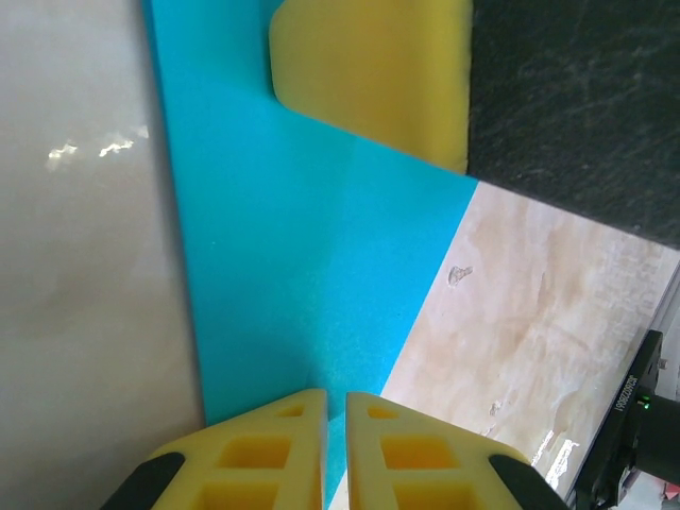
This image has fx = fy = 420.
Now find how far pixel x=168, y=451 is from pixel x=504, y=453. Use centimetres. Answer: approx 5 centimetres
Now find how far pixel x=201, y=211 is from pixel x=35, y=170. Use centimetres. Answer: approx 2 centimetres
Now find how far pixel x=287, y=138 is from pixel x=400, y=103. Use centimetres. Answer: approx 3 centimetres
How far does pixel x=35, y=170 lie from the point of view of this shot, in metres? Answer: The depth is 0.05 metres.
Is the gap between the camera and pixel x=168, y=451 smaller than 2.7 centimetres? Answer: no
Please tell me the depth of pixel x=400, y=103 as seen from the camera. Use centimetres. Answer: It's about 5 centimetres away.
